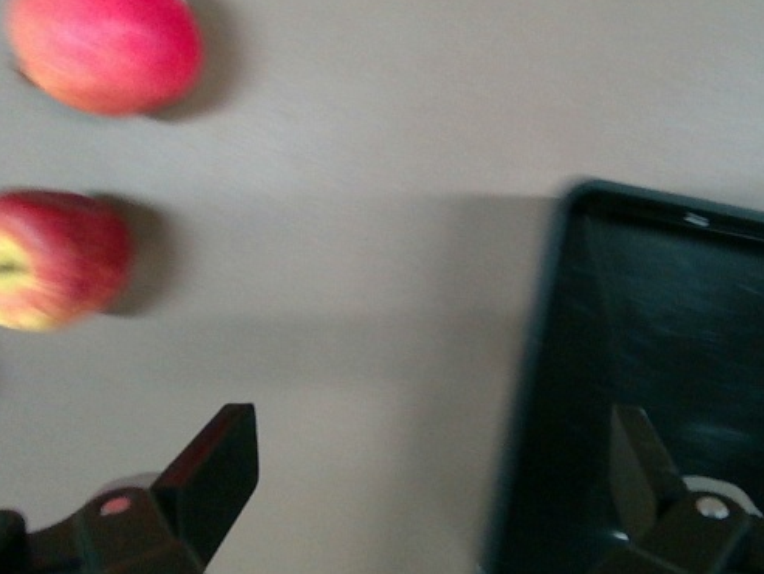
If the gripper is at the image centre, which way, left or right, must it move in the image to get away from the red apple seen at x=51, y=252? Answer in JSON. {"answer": "right"}
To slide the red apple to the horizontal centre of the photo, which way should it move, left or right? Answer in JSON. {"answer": "right"}
